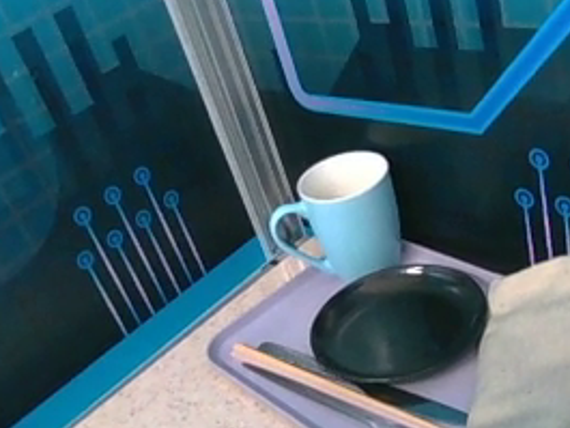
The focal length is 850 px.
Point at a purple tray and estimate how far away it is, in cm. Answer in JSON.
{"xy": [252, 340], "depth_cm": 77.1}
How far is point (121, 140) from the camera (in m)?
0.806
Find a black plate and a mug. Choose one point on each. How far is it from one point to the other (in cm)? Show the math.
Black plate: at (399, 323), depth ≈ 72.0 cm
Mug: at (345, 211), depth ≈ 73.2 cm
Offset across the image ≈ 10.7 cm
Depth offset = 73.2 - 72.0 = 1.2 cm
Straight-line distance = √(offset across the image² + depth offset²) = √(10.7² + 1.2²) = 10.8 cm
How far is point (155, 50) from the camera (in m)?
0.805
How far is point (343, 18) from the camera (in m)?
0.706
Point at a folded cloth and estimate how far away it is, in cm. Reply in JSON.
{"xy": [536, 394], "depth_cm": 58.5}
